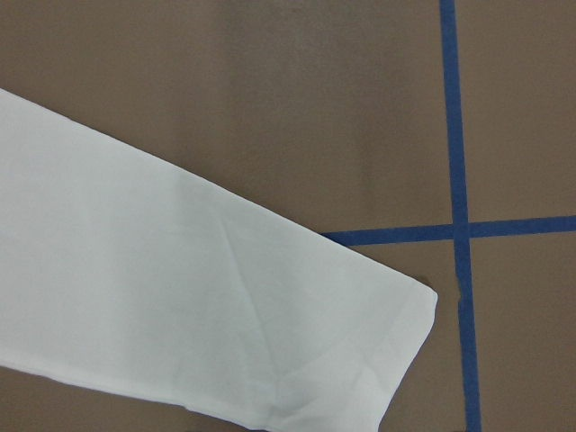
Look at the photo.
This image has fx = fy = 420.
<question>Is the point at (100, 142) in excess of 600 mm from the lens?
1) Yes
2) No</question>
<answer>2) No</answer>
<question>Is the point at (125, 121) in excess of 500 mm from the lens?
1) No
2) Yes</question>
<answer>1) No</answer>
<question>Is the point at (502, 193) in excess of 100 mm from the lens?
1) No
2) Yes</question>
<answer>2) Yes</answer>
<question>Is the point at (472, 81) in excess of 570 mm from the lens?
1) Yes
2) No</question>
<answer>2) No</answer>
<question>Is the point at (134, 349) in excess of 100 mm from the lens?
1) No
2) Yes</question>
<answer>2) Yes</answer>
<question>Is the point at (251, 165) in excess of 100 mm from the lens?
1) Yes
2) No</question>
<answer>1) Yes</answer>
<question>Work out how far the point at (502, 193) is from the point at (100, 142).
1) 424 mm
2) 665 mm
3) 270 mm
4) 172 mm</question>
<answer>3) 270 mm</answer>
